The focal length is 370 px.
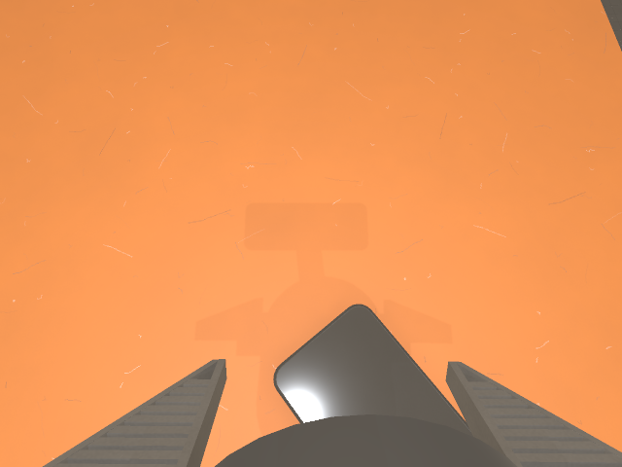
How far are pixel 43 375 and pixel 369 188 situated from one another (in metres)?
0.235

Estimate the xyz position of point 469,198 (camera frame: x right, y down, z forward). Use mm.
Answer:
(111, -24, 261)

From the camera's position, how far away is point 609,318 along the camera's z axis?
23.5cm

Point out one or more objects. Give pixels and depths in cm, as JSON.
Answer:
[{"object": "phone", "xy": [360, 376], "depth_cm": 21.5}]

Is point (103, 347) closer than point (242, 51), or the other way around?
point (103, 347)

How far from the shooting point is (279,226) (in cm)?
25.4

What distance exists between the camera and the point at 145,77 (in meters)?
0.294

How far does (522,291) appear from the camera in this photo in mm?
240

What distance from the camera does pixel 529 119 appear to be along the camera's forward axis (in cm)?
28.3

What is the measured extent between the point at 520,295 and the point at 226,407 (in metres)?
0.194

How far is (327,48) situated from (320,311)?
0.211 m

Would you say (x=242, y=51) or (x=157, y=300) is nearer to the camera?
(x=157, y=300)

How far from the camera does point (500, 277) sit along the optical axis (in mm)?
243

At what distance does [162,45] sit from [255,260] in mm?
199

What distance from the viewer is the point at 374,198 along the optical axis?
10.26 inches

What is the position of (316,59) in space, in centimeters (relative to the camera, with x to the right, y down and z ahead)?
(0.4, -13.9, 30.0)

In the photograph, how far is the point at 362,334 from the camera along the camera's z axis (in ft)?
0.731

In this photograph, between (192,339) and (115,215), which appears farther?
(115,215)
